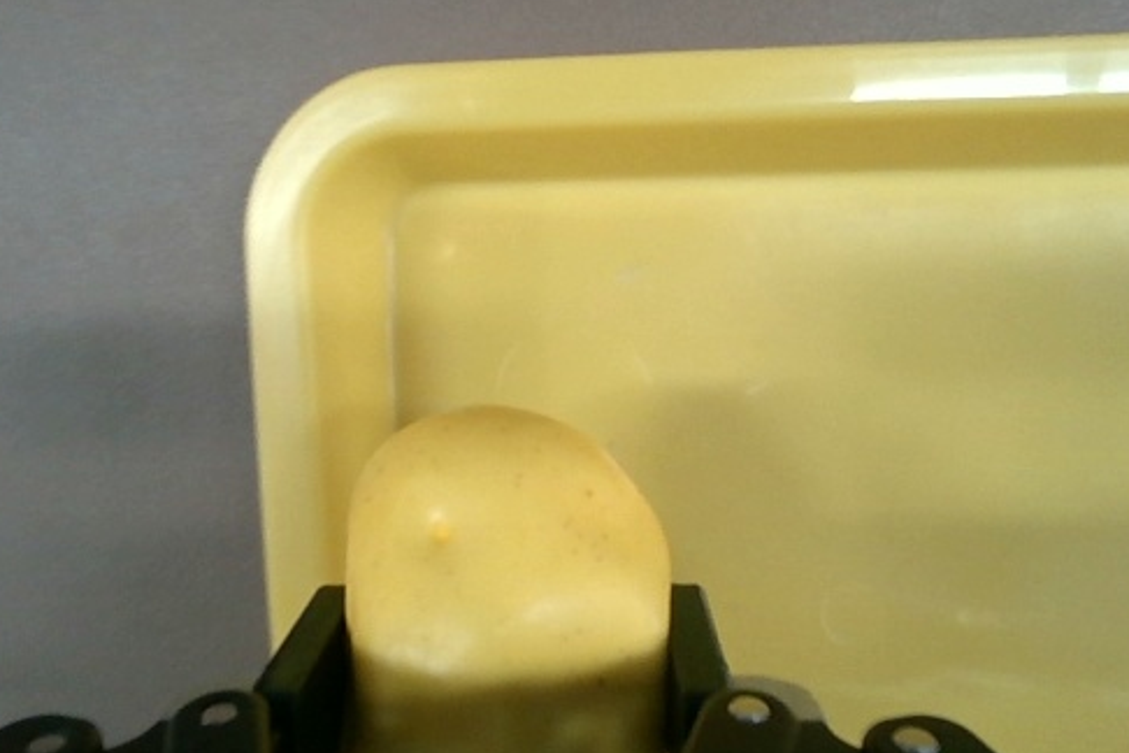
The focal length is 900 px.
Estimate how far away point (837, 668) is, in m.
0.226
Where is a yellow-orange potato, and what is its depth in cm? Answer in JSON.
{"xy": [498, 531], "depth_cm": 13.4}
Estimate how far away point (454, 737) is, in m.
0.127
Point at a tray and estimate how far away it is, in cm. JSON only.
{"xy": [932, 368], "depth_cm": 21.7}
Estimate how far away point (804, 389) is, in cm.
22.1
